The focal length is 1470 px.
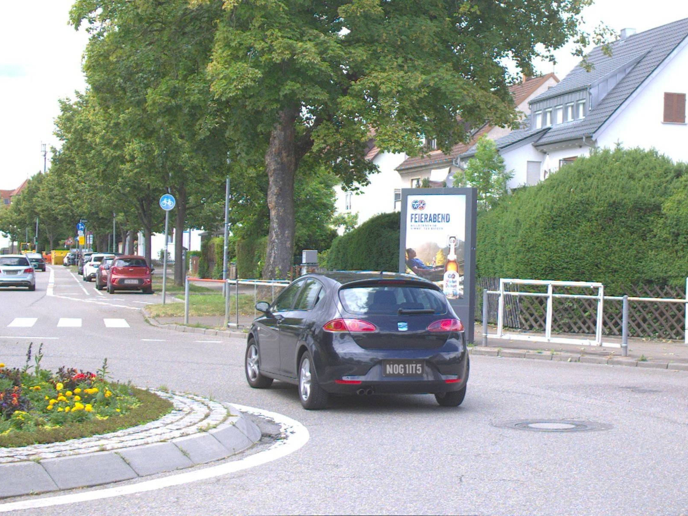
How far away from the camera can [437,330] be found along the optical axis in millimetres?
14750

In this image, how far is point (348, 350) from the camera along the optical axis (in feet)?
48.2

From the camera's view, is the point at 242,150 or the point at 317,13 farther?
the point at 242,150

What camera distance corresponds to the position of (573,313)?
26.5 m

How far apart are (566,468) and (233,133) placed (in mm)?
29571

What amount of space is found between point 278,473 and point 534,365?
38.4 ft

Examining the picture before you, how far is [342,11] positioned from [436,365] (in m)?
21.8

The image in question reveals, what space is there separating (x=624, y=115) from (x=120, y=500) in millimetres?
54394

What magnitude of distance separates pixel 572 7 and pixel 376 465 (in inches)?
1103

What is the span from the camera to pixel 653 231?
25678 millimetres

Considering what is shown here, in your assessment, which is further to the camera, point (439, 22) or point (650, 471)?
point (439, 22)

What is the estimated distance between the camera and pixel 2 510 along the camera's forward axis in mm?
8963

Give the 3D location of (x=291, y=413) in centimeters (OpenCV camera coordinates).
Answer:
(-55, 161, 1539)

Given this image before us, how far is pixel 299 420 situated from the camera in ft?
47.9

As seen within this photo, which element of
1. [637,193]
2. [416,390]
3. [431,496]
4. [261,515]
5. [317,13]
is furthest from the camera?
[317,13]

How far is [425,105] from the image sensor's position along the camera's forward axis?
3308 cm

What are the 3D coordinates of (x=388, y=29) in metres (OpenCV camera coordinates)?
(0.97, -5.01, 32.60)

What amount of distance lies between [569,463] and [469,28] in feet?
94.3

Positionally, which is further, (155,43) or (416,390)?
(155,43)

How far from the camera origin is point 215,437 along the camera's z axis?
11851 mm

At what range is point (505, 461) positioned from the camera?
11.7m

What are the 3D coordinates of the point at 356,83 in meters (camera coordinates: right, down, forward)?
(0.27, -3.88, 32.87)

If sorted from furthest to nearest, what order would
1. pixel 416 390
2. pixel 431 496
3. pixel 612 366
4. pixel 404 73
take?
pixel 404 73 > pixel 612 366 > pixel 416 390 > pixel 431 496
